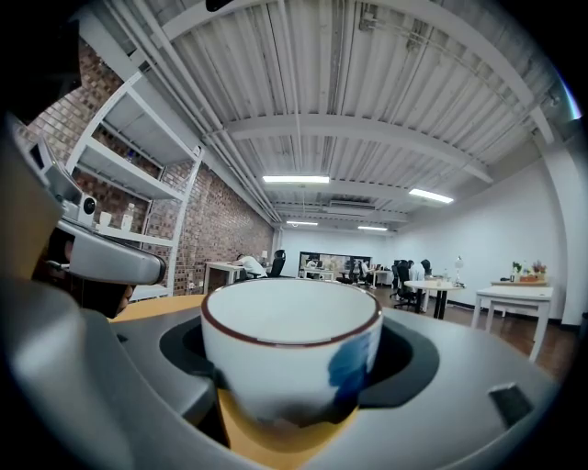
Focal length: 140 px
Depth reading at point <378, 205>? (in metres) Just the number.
3.81

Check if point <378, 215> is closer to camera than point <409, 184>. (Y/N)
N

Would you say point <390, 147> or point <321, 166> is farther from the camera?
point <321, 166>

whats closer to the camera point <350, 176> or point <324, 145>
point <324, 145>

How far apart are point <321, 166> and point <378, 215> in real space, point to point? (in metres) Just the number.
2.81

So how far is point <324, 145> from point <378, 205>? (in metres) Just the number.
2.79

